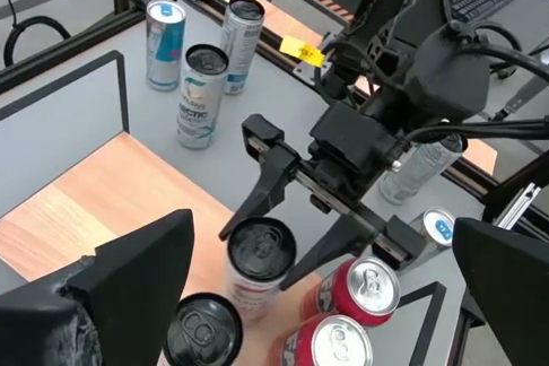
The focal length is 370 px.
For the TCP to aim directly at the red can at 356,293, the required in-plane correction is 2.0 inches right and 6.4 inches down.
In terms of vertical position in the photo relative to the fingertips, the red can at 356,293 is further down.
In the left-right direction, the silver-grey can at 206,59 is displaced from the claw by 4.4 inches left.
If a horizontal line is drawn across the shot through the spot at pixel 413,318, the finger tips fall above it.
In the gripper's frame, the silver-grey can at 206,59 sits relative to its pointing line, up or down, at 1.0 inches up.
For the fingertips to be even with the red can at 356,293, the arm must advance 6.7 inches.
